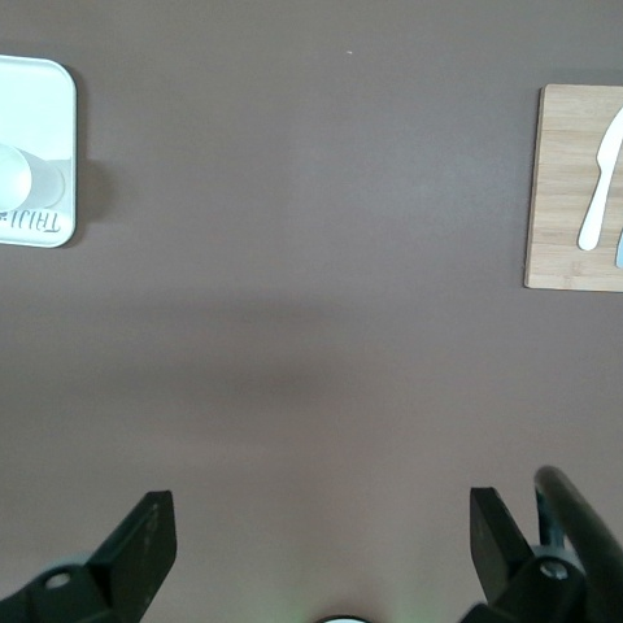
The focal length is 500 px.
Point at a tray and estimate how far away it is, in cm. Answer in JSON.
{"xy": [12, 100], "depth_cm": 60.0}
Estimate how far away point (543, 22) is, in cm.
58.3
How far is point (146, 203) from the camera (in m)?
0.621
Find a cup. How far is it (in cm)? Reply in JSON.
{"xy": [4, 178], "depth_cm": 56.8}
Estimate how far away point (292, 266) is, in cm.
63.1
